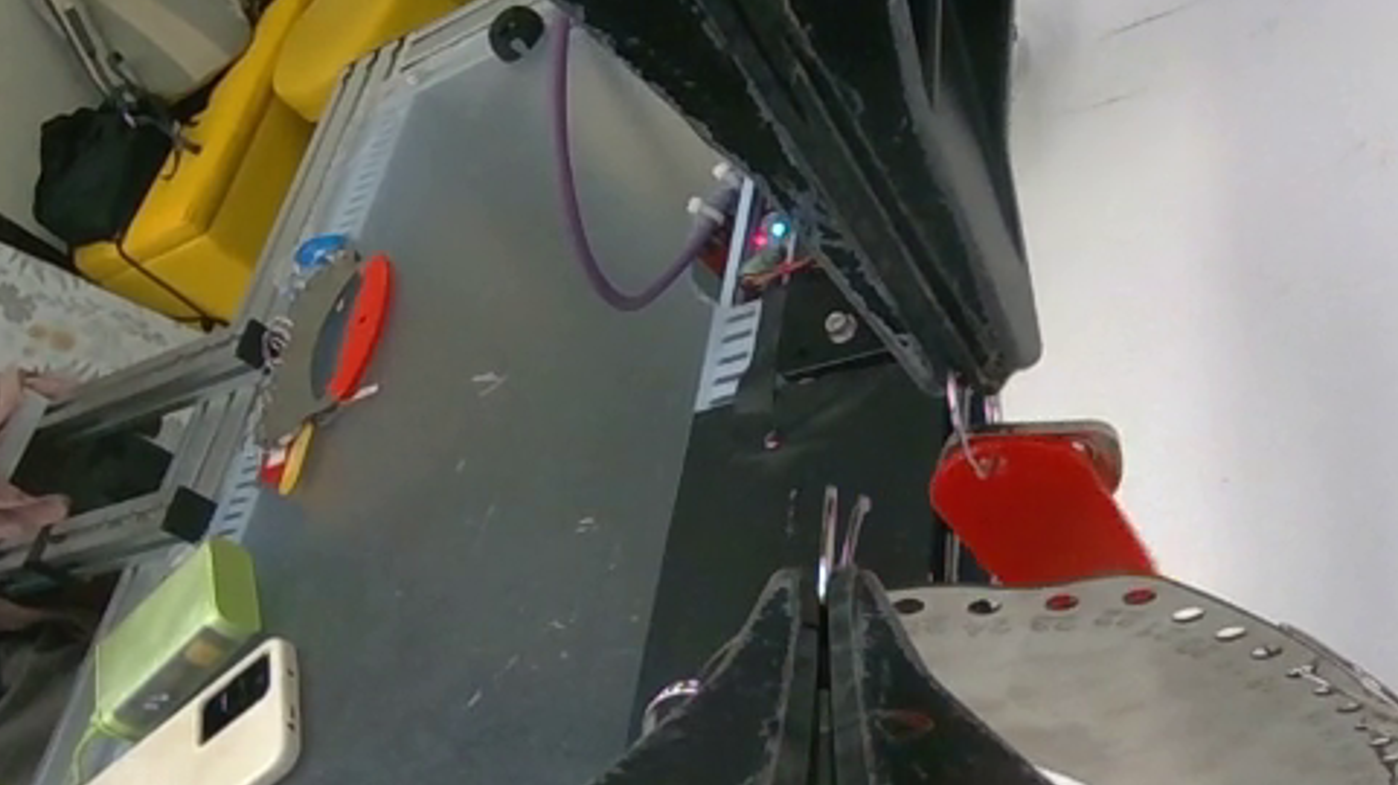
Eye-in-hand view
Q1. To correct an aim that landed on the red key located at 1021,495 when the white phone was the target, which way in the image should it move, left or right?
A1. left

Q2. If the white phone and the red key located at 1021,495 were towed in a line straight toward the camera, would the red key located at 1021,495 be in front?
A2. yes

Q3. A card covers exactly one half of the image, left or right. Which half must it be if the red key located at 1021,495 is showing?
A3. left

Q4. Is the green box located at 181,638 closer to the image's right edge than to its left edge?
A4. no

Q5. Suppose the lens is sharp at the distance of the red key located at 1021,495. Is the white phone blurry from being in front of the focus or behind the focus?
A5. behind the focus

